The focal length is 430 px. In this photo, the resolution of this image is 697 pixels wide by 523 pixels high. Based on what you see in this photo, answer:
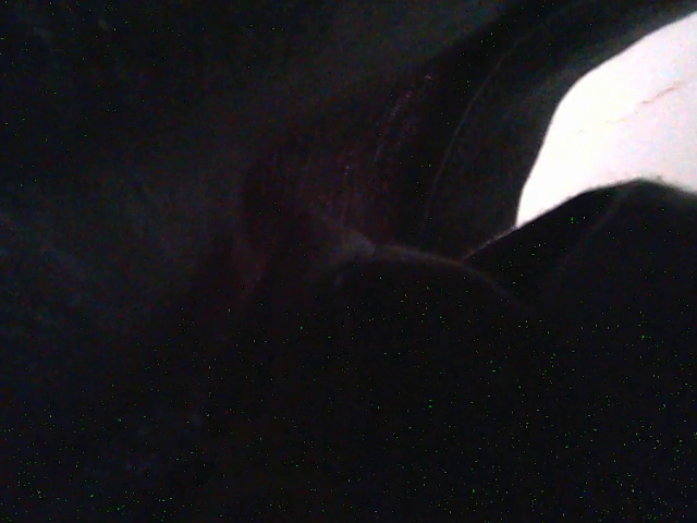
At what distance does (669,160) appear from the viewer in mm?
215

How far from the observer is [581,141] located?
0.24m

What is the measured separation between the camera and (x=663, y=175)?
21.6cm

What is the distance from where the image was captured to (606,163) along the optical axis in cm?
23.3

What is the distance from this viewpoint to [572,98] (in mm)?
247

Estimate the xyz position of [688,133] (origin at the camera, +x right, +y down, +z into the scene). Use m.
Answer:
(0.171, -0.064, 0.212)

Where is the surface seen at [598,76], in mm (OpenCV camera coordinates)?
(143, -105, 240)

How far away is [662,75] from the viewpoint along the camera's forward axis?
0.726ft

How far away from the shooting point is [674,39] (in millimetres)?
220

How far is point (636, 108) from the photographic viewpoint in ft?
0.74

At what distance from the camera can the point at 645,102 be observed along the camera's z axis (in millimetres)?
224
